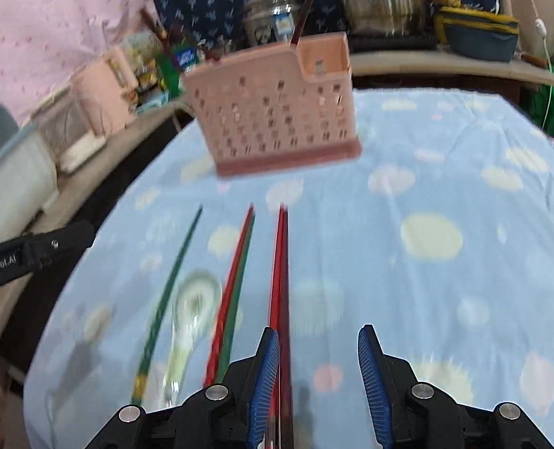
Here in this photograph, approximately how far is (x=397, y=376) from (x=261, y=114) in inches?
11.68

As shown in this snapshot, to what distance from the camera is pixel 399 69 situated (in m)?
0.581

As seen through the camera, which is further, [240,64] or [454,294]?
[240,64]

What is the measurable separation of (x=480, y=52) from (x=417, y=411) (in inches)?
34.36

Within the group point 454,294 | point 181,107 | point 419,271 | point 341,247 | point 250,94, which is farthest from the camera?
point 181,107

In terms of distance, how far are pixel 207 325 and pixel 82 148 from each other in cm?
68.5

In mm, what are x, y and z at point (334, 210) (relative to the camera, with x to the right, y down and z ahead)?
(53, -14, 273)

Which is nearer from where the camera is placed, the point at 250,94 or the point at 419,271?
the point at 419,271

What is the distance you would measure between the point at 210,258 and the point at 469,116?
1.379 ft

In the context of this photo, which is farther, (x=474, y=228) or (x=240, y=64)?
(x=240, y=64)

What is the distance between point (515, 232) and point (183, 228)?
1.094ft

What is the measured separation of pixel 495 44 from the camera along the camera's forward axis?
511 millimetres

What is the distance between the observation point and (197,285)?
0.226 m

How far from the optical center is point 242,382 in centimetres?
8.1

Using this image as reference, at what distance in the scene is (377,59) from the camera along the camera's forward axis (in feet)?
2.164

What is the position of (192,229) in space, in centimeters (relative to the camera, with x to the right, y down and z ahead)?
(-9.3, 0.4, 31.7)

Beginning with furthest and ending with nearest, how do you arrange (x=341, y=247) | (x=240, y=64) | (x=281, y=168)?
1. (x=281, y=168)
2. (x=240, y=64)
3. (x=341, y=247)

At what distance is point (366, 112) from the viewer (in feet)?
1.412

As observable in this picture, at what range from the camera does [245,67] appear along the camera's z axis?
0.911ft

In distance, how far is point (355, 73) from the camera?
0.618 meters

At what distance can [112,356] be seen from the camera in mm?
222

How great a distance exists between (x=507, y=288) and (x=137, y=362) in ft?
0.981

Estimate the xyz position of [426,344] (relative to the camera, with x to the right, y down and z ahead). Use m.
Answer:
(0.093, 0.074, 0.157)
